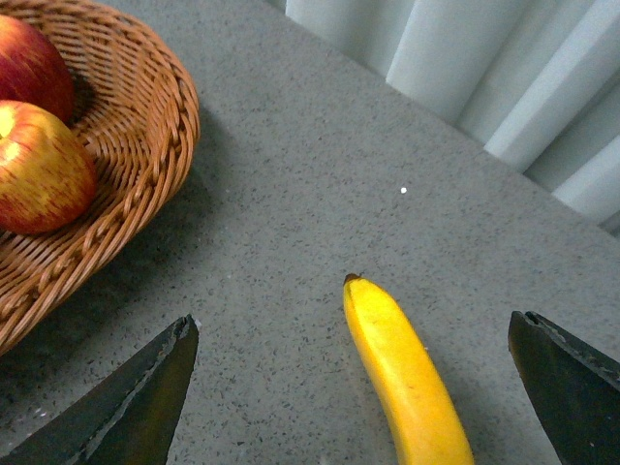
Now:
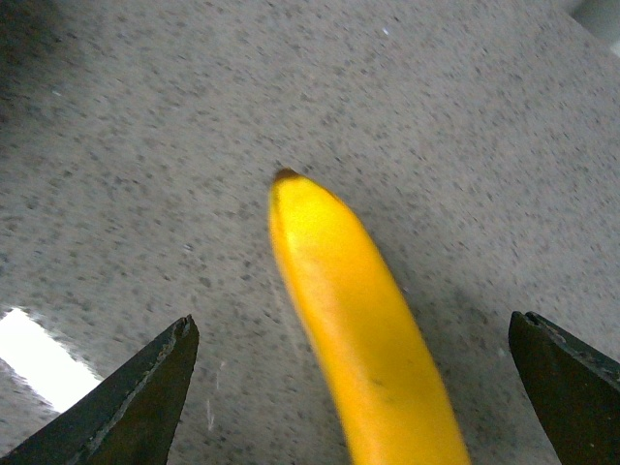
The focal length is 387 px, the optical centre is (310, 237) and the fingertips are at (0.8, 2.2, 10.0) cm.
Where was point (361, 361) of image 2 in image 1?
[400, 376]
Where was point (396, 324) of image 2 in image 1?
[420, 356]
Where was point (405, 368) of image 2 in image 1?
[426, 380]
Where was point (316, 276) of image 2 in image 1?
[373, 330]
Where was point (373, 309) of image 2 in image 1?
[406, 348]
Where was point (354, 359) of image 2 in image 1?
[395, 375]
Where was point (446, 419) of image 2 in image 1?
[449, 411]
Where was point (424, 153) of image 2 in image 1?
[432, 263]
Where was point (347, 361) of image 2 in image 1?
[391, 377]
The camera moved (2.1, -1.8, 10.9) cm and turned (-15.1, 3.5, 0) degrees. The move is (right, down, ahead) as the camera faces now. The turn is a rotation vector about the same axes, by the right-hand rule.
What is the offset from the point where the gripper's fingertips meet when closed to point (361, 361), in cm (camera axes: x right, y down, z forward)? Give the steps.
In image 1: (400, 376)
Lens distortion: small
With the camera's turn undone = (400, 376) rotated by (15.1, -3.5, 0) degrees = (371, 268)
Shift in y = 268 − 361 = -93 px
Pixels from centre = 268 − 237 = 31 px
Depth = (focal length × move down − pixels from centre × move ahead) ÷ shift = (387 × (-1.8) − 31 × 10.9) ÷ (-93) = (-696.6 − 337.9) ÷ (-93) = -1034.5 ÷ (-93) = 11.1 cm
Right of the camera = (x − centre x) × depth ÷ focal length = (361 − 310) × 11.1 ÷ 387 = 1.5 cm
Down from the camera = (y − centre y) × depth ÷ focal length = (361 − 237) × 11.1 ÷ 387 = 3.6 cm
From the fingertips = (right, down, depth) − fingertips = (1.5, 3.6, 11.1) − (0.8, 2.2, 10.0) = (0.7, 1.4, 1.1) cm
Would closing now pinch that exact spot? maybe
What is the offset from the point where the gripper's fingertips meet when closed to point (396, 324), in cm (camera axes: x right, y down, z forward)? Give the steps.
In image 1: (420, 356)
Lens distortion: small
With the camera's turn undone = (420, 356) rotated by (15.1, -3.5, 0) degrees = (391, 249)
Shift in y = 249 − 324 = -75 px
Pixels from centre = 249 − 237 = 12 px
Depth = (focal length × move down − pixels from centre × move ahead) ÷ shift = (387 × (-1.8) − 12 × 10.9) ÷ (-75) = (-696.6 − 130.8) ÷ (-75) = -827.4 ÷ (-75) = 11.0 cm
Right of the camera = (x − centre x) × depth ÷ focal length = (396 − 310) × 11.0 ÷ 387 = 2.4 cm
Down from the camera = (y − centre y) × depth ÷ focal length = (324 − 237) × 11.0 ÷ 387 = 2.5 cm
From the fingertips = (right, down, depth) − fingertips = (2.4, 2.5, 11.0) − (0.8, 2.2, 10.0) = (1.6, 0.3, 1.0) cm
Would closing now pinch that exact spot? maybe
